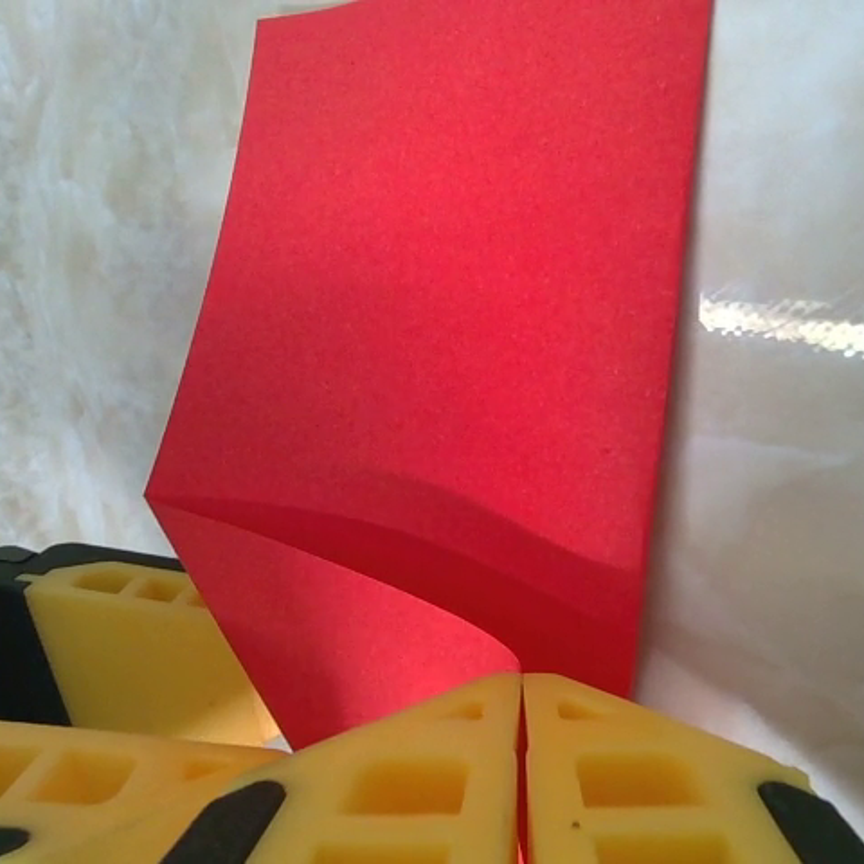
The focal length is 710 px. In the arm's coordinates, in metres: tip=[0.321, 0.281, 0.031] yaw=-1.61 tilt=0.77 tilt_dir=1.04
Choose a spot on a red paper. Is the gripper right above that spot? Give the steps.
Red paper: pixel (418, 413)
Going straight down, the gripper lands at: (595, 666)
Error right in the image ≈ -0.032 m
Error up in the image ≈ 0.037 m
Image right, in the arm's axes = (cos(yaw), sin(yaw)) = (cos(-1.61), sin(-1.61)) = (-0.039, -0.999)
Image up, in the arm's axes = (-sin(yaw), cos(yaw)) = (0.999, -0.039)
Move = error right × image right + error up × image up = -0.032 × (-0.039, -0.999) + 0.037 × (0.999, -0.039) = (0.038, 0.031) m
New position = tip + move = (0.321, 0.281) + (0.038, 0.031) = (0.359, 0.312) m
Length of the move = √(0.038² + 0.031²) = 0.049 m
Lined up (within 0.02 m)? 0.049 ≥ 0.02, so no
